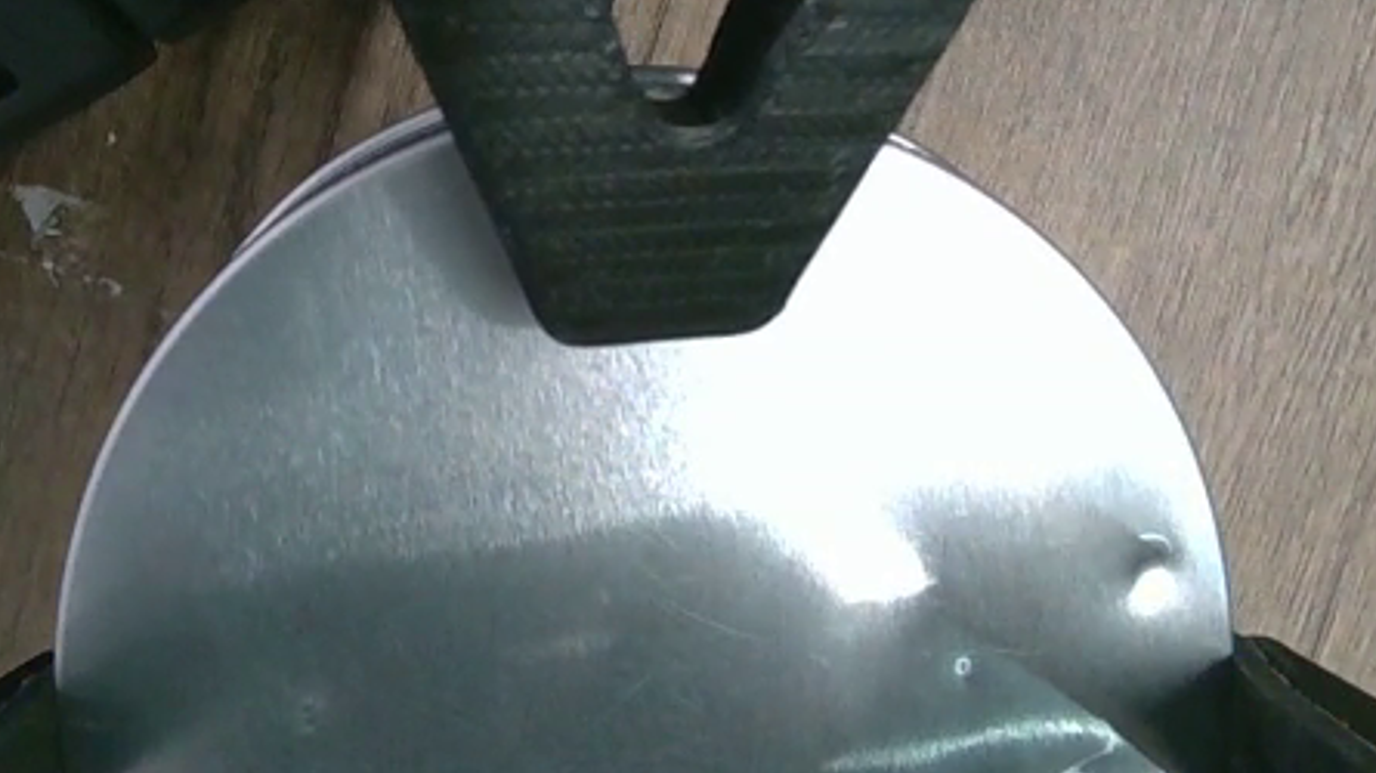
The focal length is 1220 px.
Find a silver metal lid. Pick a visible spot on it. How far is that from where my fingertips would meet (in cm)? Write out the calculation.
Where the fingertips would meet: at (657, 715), depth ≈ 9.5 cm
Silver metal lid: at (517, 666), depth ≈ 8.1 cm
Forward = object depth - fingertip depth = 8.1 - 9.5 = -1.4 cm
Right of the fingertips ≈ -0.9 cm
Down from the fingertips ≈ -0.8 cm
Total distance = √(forward² + right² + down²) = √((-1.4)² + (-0.9)² + (-0.8)²) = 1.8 cm
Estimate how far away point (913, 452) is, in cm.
8.1
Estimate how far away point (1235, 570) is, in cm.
20.0
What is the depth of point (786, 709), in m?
0.082
